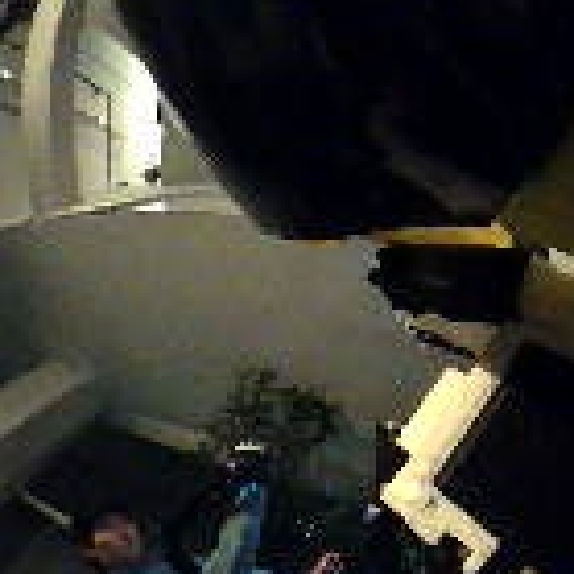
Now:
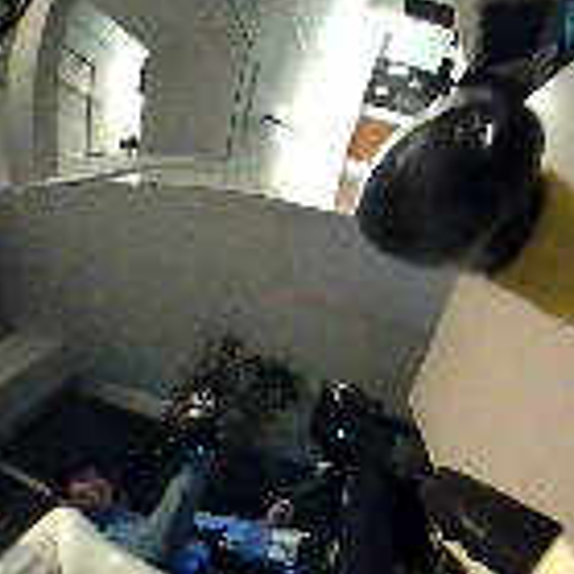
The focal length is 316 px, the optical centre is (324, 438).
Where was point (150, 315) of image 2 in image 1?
[182, 347]
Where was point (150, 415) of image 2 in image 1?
[183, 448]
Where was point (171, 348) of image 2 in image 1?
[205, 380]
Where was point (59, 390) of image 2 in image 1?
[90, 422]
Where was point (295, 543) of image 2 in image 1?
out of view
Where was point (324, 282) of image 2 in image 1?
[364, 309]
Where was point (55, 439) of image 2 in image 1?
[86, 472]
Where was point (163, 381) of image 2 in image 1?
[197, 414]
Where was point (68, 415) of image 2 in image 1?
[99, 446]
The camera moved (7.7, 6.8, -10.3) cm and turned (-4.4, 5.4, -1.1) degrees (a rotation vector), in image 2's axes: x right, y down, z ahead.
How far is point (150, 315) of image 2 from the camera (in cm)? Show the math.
In image 1: (182, 347)
Lens distortion: too large to triangulate
Depth: about 203.3 cm
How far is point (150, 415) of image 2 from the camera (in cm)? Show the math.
In image 1: (183, 448)
Lens distortion: too large to triangulate
Depth: about 269.4 cm
